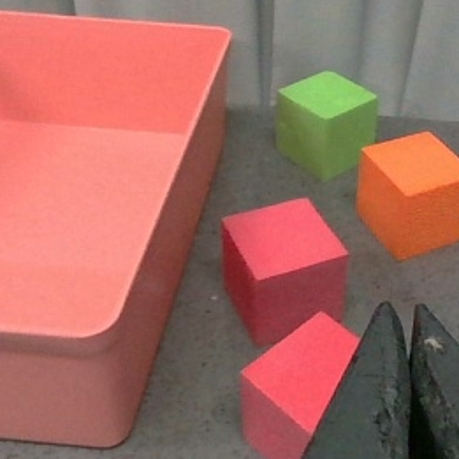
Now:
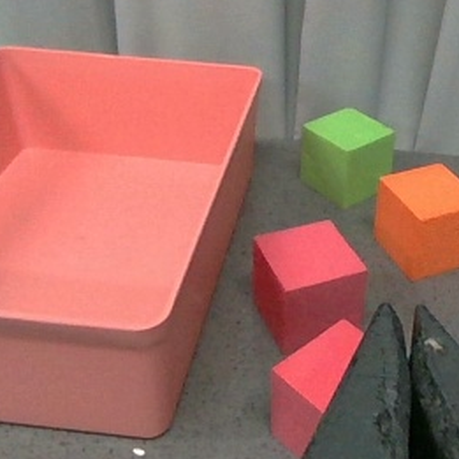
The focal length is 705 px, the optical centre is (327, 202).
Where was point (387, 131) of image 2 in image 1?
[370, 96]
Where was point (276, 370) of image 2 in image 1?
[246, 371]
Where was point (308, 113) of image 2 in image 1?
[284, 76]
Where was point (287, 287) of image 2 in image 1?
[259, 275]
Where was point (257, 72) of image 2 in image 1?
[226, 34]
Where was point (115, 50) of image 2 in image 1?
[70, 8]
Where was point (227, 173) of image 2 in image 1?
[192, 145]
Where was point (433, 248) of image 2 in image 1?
[420, 225]
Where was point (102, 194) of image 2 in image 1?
[60, 169]
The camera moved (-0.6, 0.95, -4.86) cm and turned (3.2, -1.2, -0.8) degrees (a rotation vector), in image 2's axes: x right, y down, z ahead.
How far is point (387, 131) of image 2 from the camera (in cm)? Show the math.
In image 1: (370, 96)
Lens distortion: small
Corrected for the turn = (370, 96) rotated by (-3.2, 1.2, 0.8) degrees = (386, 137)
Disparity in y = 137 - 131 = 6 px, too small to triangulate
Depth by eye ~ 63.0 cm
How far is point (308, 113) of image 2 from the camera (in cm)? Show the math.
In image 1: (284, 76)
Lens distortion: small
Corrected for the turn = (284, 76) rotated by (-3.2, 1.2, 0.8) degrees = (301, 116)
Disparity in x = 301 - 308 = -7 px, too small to triangulate
Depth by eye ~ 70.8 cm
